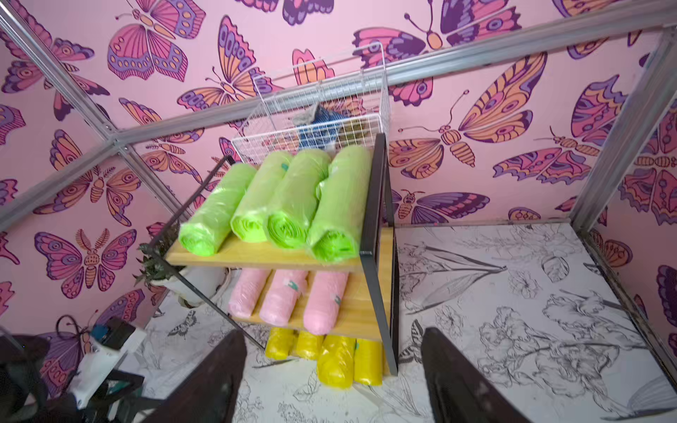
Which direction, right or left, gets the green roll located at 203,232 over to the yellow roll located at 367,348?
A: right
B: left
A: right
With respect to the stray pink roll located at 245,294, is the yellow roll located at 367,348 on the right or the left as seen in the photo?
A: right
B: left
A: right
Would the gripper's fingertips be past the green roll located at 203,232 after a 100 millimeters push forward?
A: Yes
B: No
B: No
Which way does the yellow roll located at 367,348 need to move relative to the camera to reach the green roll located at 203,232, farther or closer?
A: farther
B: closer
B: closer
